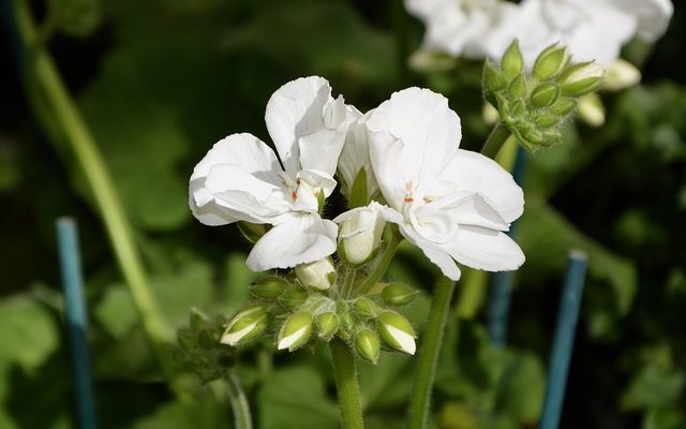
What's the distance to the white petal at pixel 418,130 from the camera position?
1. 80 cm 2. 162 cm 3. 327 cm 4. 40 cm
4

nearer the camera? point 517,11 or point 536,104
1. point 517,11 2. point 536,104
2

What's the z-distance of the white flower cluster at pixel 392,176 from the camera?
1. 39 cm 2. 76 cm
1

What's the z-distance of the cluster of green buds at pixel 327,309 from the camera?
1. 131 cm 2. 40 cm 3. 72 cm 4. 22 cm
2

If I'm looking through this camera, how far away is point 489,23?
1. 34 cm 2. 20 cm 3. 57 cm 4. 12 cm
3

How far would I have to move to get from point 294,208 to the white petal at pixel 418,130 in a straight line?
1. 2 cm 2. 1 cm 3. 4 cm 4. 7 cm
3

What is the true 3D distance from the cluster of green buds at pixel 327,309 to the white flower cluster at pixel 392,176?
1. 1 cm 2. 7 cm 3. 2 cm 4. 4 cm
4

